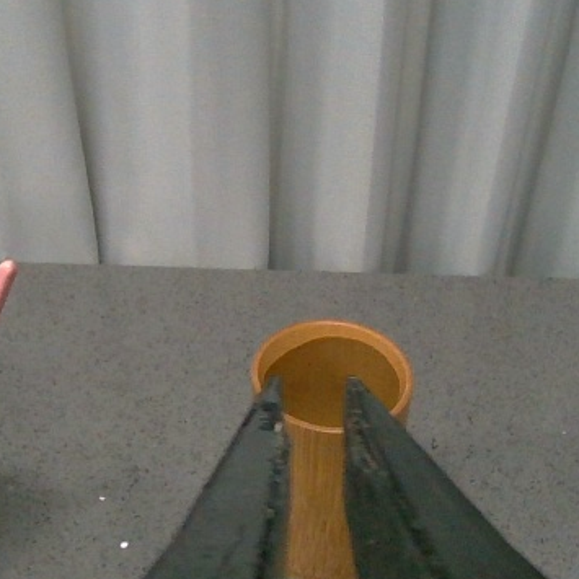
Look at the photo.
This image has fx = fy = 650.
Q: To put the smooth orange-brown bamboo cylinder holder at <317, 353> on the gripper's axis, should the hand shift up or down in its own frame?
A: down
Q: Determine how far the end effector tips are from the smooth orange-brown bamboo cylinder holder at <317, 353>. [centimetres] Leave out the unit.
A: 26.9
